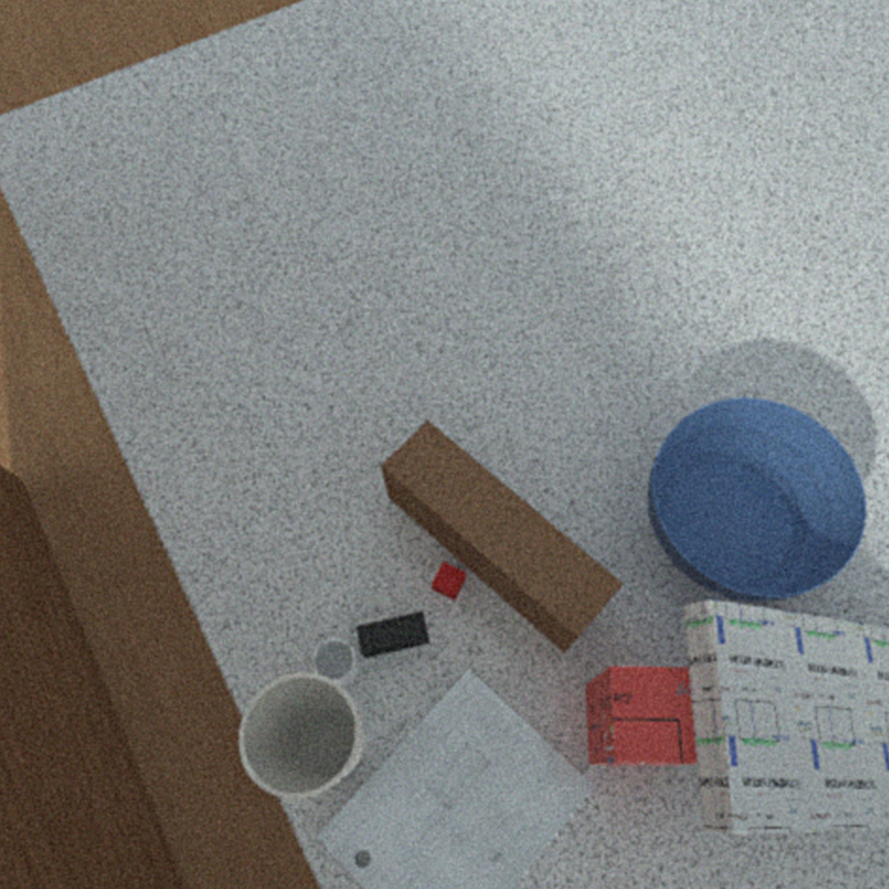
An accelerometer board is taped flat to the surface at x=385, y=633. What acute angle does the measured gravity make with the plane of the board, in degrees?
90
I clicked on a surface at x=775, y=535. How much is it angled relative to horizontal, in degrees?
0
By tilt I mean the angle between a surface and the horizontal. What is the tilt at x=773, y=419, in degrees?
81
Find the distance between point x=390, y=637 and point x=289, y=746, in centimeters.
10
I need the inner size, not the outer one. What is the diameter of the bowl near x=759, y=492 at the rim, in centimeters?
15
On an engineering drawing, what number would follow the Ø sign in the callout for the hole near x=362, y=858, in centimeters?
1
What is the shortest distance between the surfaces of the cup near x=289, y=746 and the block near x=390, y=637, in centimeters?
4
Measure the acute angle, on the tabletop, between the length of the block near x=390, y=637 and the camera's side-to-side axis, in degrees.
13
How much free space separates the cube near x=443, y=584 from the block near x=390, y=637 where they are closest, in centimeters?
2
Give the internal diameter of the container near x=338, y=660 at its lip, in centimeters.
3
